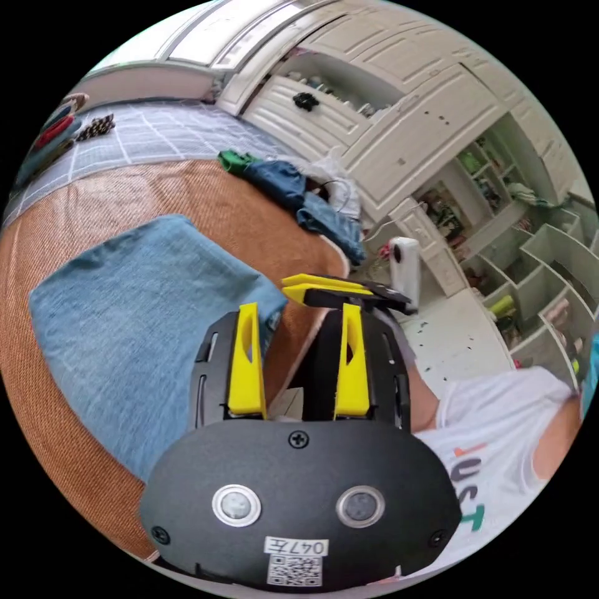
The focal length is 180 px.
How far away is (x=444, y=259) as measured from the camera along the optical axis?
1068 millimetres

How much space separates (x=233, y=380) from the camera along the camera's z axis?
7.1 cm

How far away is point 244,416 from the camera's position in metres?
0.061

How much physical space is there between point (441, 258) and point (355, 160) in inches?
38.51

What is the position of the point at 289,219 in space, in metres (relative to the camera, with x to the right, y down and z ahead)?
(-0.039, -0.294, 0.576)

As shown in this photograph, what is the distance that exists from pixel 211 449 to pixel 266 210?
596 mm

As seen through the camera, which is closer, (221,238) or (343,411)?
(343,411)

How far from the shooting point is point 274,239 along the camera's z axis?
0.462 meters

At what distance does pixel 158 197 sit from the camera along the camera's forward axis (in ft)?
0.928

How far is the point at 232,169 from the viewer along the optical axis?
497 mm

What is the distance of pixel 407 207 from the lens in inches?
38.95

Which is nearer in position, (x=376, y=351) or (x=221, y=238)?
(x=376, y=351)

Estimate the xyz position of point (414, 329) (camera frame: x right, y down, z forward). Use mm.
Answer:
(984, 225, 1326)

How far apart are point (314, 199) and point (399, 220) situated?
72.7 cm

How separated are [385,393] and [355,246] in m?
0.809

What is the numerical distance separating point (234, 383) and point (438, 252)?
1477 millimetres

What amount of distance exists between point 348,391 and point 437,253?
1494mm

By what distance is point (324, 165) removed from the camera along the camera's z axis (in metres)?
0.981

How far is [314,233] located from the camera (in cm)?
63.5

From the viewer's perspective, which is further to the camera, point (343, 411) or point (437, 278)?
point (437, 278)

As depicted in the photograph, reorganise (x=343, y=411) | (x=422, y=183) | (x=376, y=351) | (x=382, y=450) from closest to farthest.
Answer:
(x=382, y=450), (x=343, y=411), (x=376, y=351), (x=422, y=183)

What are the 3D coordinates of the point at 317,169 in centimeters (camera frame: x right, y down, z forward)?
(9.5, -77.9, 84.3)

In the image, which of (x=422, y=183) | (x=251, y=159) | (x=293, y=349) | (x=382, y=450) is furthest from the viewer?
(x=422, y=183)
